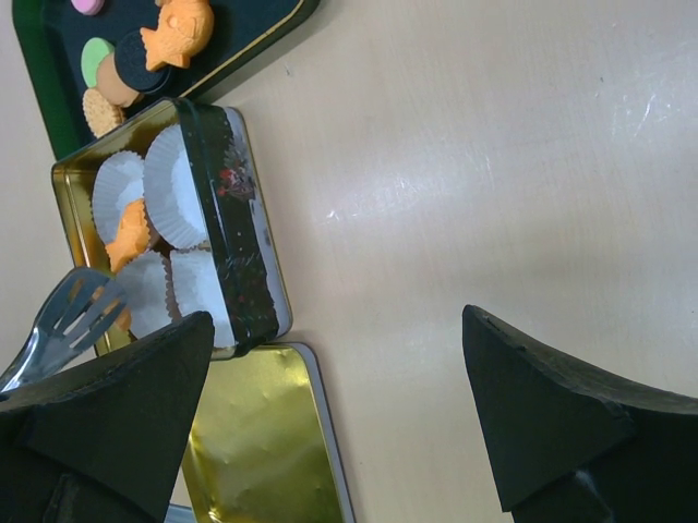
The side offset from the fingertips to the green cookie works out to 204 mm to the left.
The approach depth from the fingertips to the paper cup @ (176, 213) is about 168 mm.
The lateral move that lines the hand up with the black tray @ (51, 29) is 272 mm to the left.
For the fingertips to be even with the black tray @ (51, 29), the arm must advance 343 mm.
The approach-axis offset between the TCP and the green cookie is 286 mm.
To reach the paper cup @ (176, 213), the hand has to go left.
